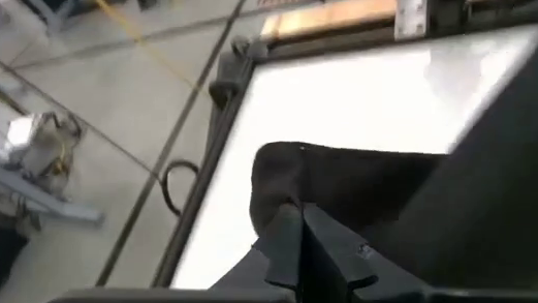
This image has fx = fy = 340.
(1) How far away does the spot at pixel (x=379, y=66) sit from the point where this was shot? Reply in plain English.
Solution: Maybe 22.6 in.
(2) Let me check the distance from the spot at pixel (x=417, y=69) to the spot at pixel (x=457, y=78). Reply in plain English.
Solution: Best guess: 2.5 in.
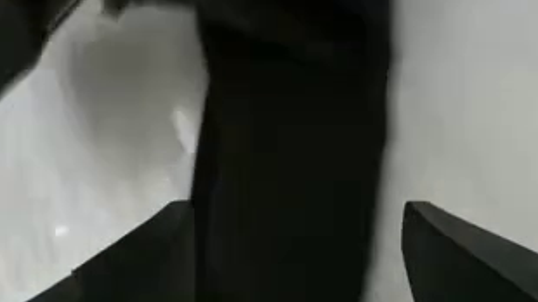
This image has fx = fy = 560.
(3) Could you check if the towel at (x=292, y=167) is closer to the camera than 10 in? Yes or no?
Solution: Yes.
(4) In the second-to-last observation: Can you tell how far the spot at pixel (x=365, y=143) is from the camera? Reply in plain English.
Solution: It's about 19.5 in away.
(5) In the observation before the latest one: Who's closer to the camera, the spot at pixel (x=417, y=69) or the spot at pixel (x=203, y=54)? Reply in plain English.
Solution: That would be the spot at pixel (x=417, y=69).
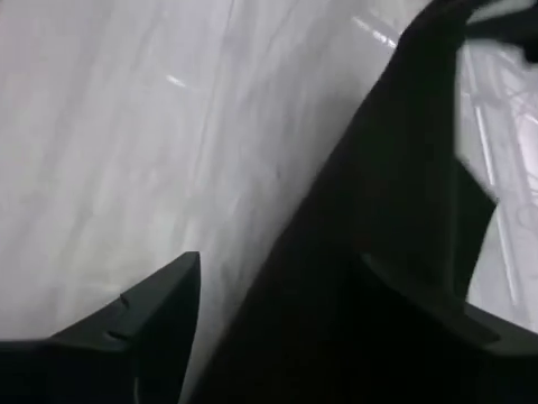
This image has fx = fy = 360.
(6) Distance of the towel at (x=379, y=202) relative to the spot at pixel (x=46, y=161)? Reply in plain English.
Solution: Around 4.6 in.
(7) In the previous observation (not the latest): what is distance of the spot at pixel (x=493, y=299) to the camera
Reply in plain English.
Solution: About 3.0 in from the camera.
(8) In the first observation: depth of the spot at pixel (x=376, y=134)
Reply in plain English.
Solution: Roughly 19.6 in from the viewpoint.
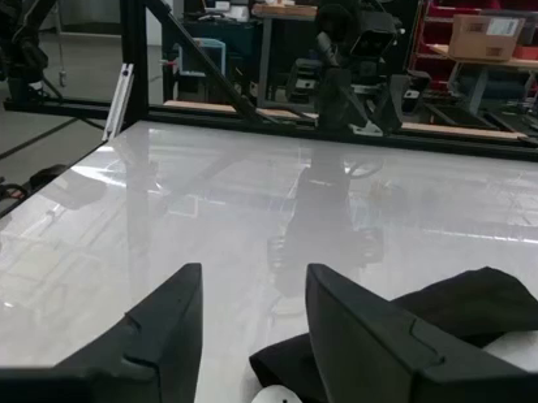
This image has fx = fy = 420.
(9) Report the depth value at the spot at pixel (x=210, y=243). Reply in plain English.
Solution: About 15.9 in from the camera.
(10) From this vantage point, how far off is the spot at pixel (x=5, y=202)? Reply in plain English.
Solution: About 17.5 in from the camera.
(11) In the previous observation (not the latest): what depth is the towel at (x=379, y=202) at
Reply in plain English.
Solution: 5.2 in or so.
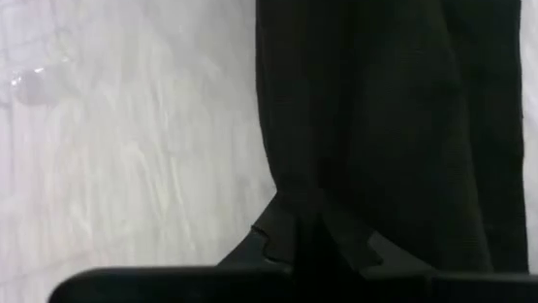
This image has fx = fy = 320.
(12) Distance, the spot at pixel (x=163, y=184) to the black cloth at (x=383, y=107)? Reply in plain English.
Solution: Approximately 3.6 in.
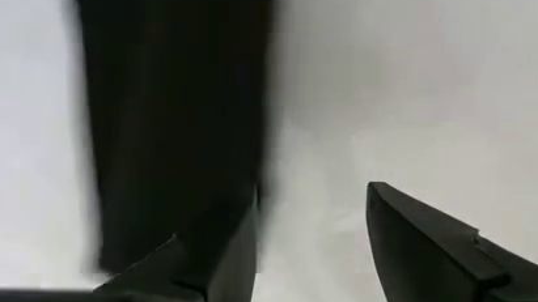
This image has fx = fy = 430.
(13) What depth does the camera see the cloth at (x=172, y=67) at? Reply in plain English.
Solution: I'd estimate 7.6 in.
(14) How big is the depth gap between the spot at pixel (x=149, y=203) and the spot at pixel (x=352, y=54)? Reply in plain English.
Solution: Approximately 1.2 in.
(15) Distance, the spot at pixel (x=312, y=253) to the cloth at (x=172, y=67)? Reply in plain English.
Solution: approx 4.6 in
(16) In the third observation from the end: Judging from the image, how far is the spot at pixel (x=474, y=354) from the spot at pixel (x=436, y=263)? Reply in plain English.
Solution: About 14.9 in, straight-line.
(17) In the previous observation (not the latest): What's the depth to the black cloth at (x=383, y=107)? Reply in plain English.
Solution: It's about 4.7 in away.
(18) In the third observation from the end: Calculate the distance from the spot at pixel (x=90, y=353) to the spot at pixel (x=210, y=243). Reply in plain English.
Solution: They're about 13.7 in apart.
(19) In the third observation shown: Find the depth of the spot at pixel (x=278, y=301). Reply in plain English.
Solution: The spot at pixel (x=278, y=301) sits about 5.7 in away.
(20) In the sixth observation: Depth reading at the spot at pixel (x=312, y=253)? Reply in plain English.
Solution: Looks like 8.8 in.
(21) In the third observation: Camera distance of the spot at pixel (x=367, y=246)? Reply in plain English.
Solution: Maybe 5.1 in.
